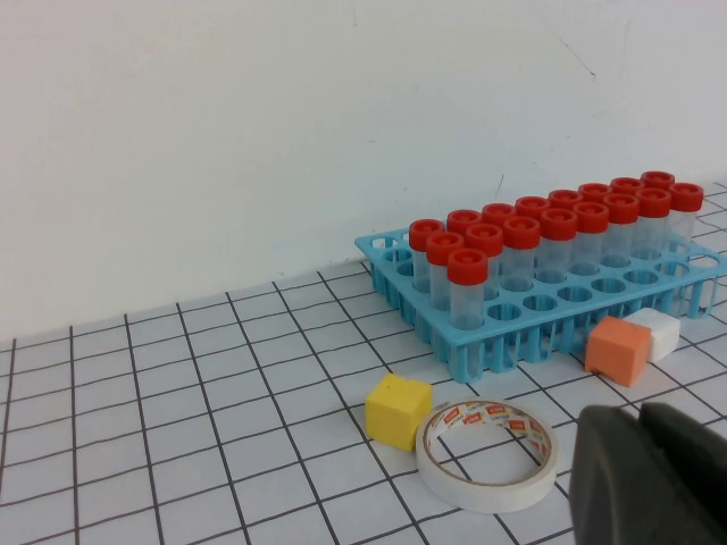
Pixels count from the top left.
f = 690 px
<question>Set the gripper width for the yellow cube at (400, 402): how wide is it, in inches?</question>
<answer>Roughly 1.6 in.</answer>
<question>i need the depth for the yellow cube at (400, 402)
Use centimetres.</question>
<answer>Roughly 46.5 cm.</answer>
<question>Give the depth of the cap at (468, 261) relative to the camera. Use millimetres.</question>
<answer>Roughly 506 mm.</answer>
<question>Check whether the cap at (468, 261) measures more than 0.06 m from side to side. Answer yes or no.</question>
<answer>No.</answer>
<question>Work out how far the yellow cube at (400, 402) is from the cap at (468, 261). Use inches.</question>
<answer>Roughly 4.6 in.</answer>
